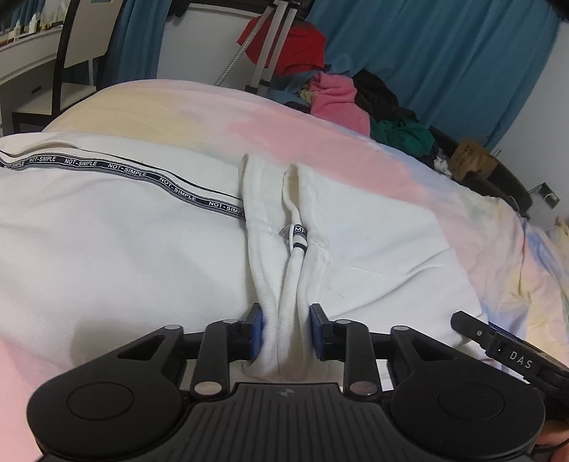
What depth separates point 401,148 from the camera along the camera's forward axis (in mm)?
1083

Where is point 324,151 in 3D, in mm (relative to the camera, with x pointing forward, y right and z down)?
(457, 64, -171)

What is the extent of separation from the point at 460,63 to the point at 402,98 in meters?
0.509

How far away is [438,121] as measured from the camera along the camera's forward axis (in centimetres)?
142.8

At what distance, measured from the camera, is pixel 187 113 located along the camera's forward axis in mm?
374

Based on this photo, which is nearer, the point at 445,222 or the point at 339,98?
the point at 445,222

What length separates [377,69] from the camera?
126.2cm

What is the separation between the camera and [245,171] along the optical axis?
9.86 inches

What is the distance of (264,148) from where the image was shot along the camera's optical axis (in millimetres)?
397

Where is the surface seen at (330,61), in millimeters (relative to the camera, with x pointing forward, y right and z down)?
(1203, 234, -1031)

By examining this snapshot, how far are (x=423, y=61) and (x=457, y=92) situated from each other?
0.316 meters

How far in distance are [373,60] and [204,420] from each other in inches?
67.33

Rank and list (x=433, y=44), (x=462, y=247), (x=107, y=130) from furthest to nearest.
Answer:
(x=433, y=44) → (x=462, y=247) → (x=107, y=130)

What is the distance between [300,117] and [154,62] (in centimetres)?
139.4

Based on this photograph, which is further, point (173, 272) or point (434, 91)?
point (434, 91)

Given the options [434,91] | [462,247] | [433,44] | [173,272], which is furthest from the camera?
[434,91]

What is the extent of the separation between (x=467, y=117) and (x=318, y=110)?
117.0 cm

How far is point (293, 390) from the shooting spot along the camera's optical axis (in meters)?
0.061

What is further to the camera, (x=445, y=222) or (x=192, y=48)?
(x=192, y=48)

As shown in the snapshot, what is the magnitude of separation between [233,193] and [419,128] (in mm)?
1252

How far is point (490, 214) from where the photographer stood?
2.039 feet

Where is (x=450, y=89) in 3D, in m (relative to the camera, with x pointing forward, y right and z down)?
(1.223, 1.026, -0.997)

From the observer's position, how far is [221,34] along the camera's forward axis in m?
1.156
